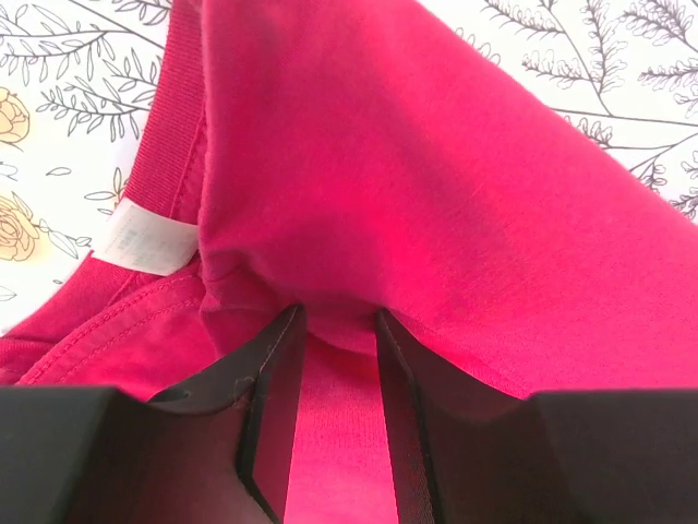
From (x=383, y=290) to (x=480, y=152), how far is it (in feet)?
0.169

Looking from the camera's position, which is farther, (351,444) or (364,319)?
(351,444)

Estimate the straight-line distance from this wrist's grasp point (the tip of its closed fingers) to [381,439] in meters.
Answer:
0.055

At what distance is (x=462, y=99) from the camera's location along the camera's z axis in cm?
11.4

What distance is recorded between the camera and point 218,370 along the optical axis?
88mm

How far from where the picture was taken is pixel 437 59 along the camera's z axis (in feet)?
0.362

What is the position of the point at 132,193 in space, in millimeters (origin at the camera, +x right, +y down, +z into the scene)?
(-61, -21, 126)

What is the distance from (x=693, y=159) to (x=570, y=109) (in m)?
0.039

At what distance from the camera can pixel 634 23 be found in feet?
0.344

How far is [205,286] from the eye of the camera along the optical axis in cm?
14.1

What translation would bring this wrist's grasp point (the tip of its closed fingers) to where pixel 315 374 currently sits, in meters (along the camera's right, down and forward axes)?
(-0.008, 0.022, 0.007)

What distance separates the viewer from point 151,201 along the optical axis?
0.128 metres

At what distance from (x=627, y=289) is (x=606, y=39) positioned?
0.241 ft

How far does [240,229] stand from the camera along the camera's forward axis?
0.425ft

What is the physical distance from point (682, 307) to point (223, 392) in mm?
140

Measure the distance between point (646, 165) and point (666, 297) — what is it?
43 millimetres

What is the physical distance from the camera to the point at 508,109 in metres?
0.114

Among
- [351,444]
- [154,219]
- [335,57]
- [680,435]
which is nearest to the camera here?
[680,435]

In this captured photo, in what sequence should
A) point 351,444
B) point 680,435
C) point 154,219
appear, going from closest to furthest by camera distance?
1. point 680,435
2. point 154,219
3. point 351,444

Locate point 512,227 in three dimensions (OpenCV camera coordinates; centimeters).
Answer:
(5.1, -1.1, 12.7)

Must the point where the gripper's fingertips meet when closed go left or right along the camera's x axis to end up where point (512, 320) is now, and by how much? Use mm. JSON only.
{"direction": "right", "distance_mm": 58}

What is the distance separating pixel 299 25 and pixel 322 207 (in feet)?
0.158

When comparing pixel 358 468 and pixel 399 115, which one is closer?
pixel 399 115

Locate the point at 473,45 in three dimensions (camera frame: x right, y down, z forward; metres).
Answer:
(0.034, -0.057, 0.109)

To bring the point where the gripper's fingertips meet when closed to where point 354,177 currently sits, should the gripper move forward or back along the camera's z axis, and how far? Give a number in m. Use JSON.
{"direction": "back", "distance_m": 0.024}

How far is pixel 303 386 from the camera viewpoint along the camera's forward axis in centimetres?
15.8

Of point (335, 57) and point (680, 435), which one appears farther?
point (335, 57)
